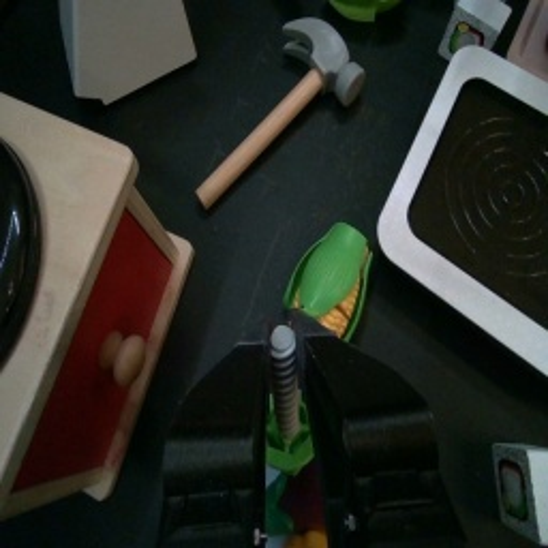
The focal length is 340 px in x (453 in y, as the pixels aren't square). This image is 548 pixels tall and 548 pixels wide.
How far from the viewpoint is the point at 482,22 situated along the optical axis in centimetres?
24.6

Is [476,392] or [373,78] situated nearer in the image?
[476,392]

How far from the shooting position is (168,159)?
27.7 centimetres

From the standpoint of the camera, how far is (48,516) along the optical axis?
0.751 feet

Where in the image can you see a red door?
[86, 377]

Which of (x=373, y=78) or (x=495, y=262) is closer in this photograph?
(x=495, y=262)

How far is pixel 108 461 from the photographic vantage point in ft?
0.723

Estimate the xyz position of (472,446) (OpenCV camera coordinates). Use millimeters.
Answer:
(131, 85, 221)

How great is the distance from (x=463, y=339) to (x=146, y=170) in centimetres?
26.2

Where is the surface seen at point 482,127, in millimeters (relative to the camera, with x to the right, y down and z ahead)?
(147, -80, 236)

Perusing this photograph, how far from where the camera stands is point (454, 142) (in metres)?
0.234

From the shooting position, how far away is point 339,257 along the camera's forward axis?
0.710 ft

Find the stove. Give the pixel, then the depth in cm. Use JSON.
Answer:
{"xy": [484, 191], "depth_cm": 22.6}

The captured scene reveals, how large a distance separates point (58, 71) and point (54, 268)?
23.3 centimetres

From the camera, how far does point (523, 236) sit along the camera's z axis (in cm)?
21.8

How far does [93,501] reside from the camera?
9.01 inches

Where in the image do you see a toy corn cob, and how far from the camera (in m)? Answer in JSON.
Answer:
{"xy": [330, 281], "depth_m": 0.215}

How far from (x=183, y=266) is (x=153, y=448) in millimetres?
98

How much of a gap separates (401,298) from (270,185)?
0.118 m

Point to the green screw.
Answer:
[279, 444]
